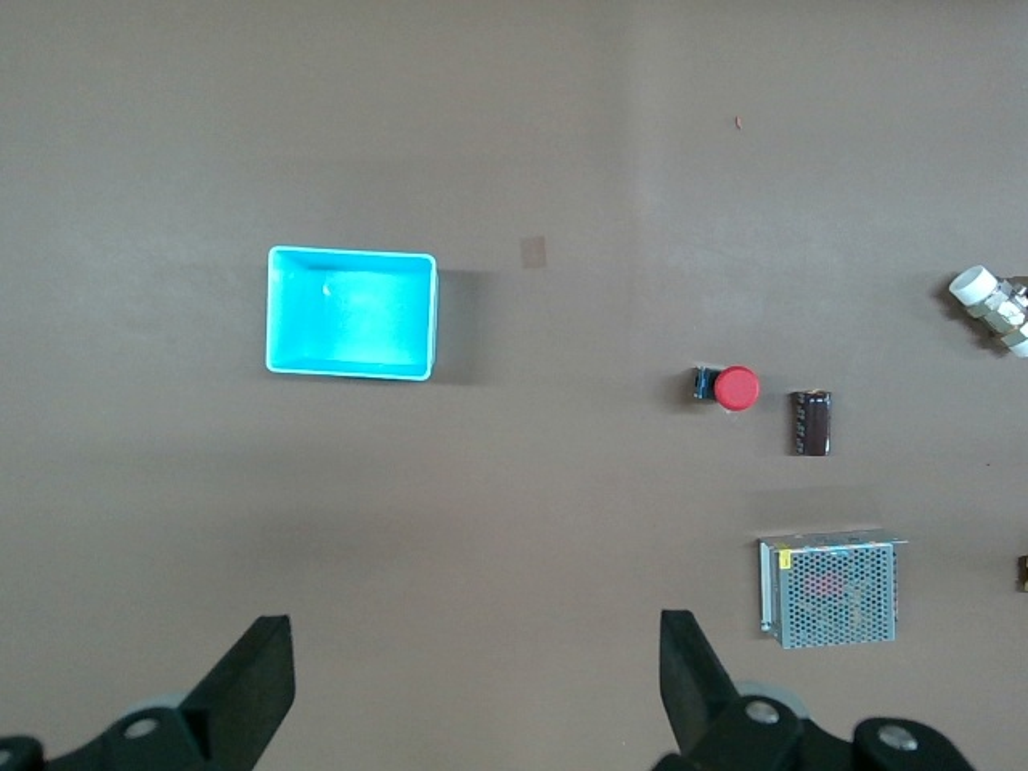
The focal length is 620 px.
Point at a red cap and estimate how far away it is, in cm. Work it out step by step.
Location: (736, 386)
Endpoints: (713, 387), (758, 387)
Apparent span = 758 − 713 = 45 px
True span ≈ 3.9 cm
Distance from the camera = focal length × true span / apparent span = 620 × 3.9 / 45 = 53.7 cm
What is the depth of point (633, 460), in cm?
61.5
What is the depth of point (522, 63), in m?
0.584
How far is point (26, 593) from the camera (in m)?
0.626
